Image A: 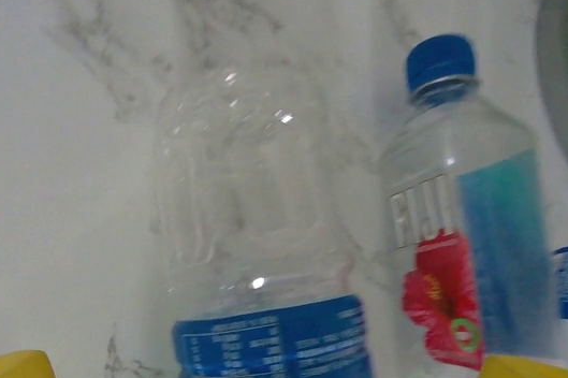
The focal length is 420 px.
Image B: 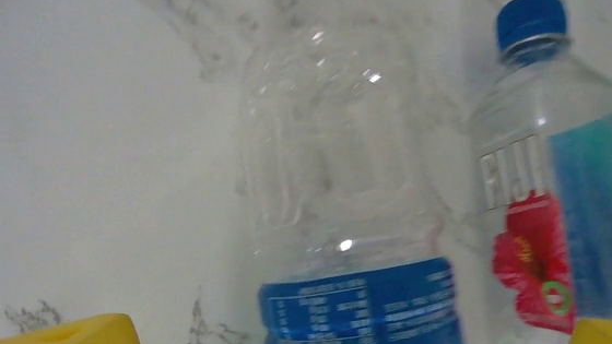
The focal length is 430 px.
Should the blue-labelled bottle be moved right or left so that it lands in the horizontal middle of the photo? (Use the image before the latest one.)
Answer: Left
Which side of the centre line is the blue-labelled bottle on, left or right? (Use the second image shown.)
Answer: Right
